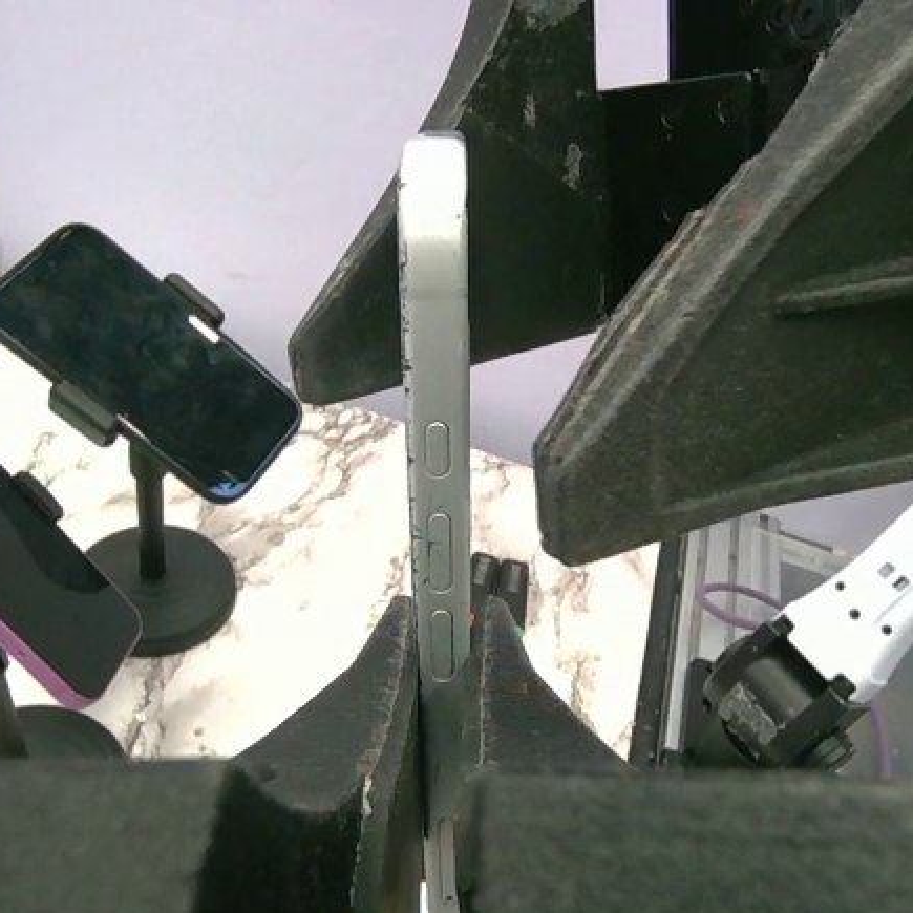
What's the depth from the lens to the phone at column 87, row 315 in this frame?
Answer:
0.40 m
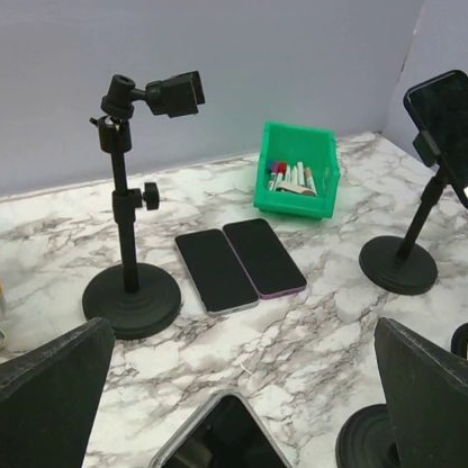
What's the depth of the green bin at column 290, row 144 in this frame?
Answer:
0.77 m
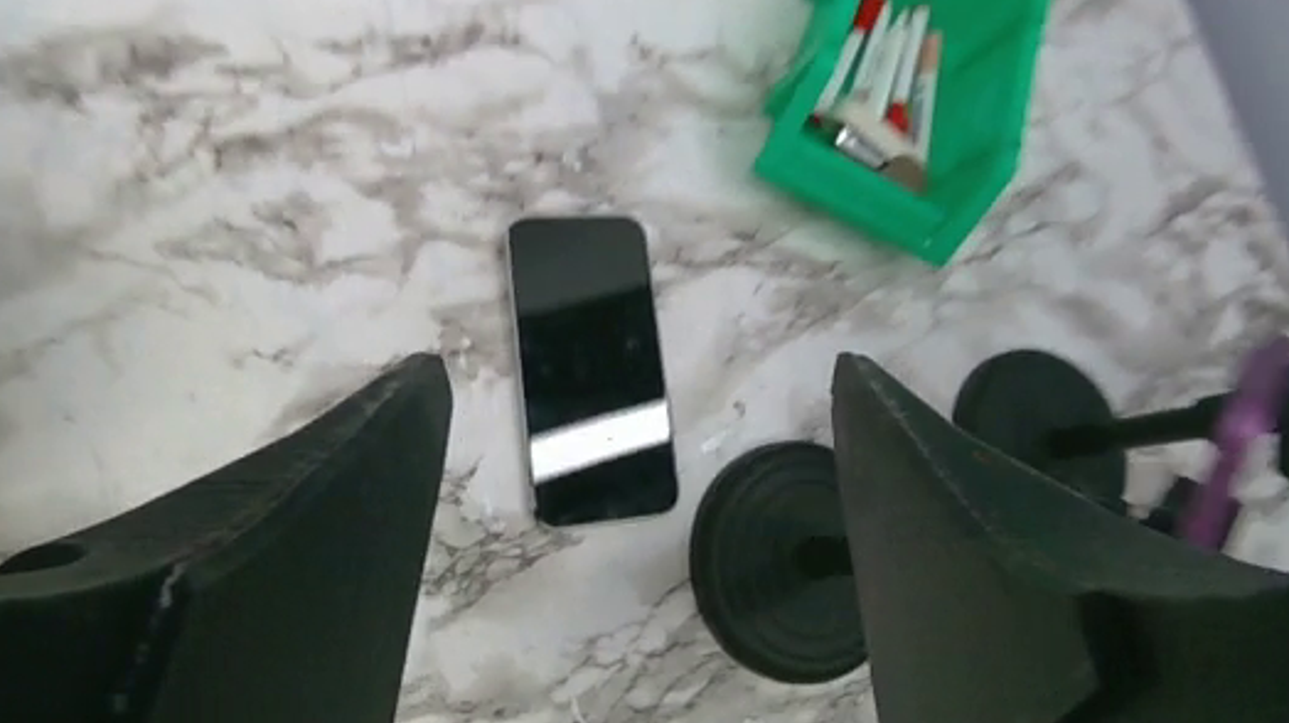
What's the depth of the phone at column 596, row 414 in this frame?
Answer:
0.45 m
